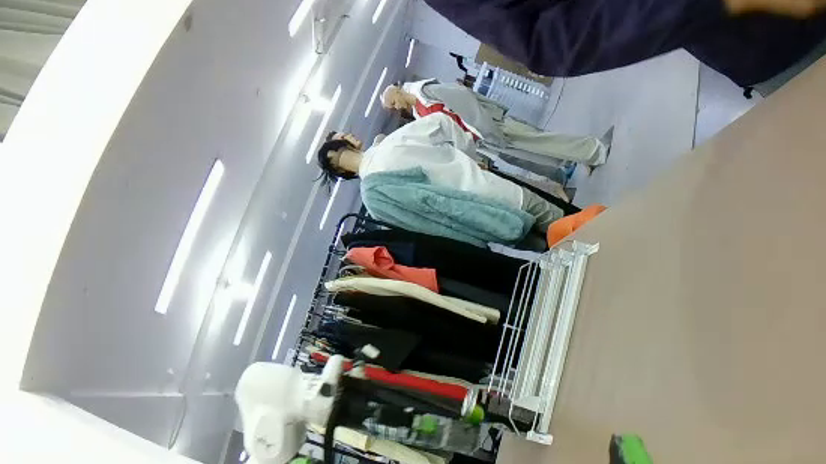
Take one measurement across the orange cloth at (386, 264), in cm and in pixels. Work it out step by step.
True span ≈ 34.4 cm
Endpoints: (353, 249), (438, 288)
Apparent span = √((438 − 353)² + (288 − 249)²) = 94 px
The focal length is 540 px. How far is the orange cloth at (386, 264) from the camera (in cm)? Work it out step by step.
Distance = focal length × true span ÷ apparent span = 540 × 34.4 ÷ 94 = 197.6 cm
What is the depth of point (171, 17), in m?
2.096
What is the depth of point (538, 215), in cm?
236.6
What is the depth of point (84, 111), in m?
1.846
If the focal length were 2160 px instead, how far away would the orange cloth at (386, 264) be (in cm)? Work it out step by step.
Distance = focal length × true span ÷ apparent span = 2160 × 34.4 ÷ 94 = 790.5 cm
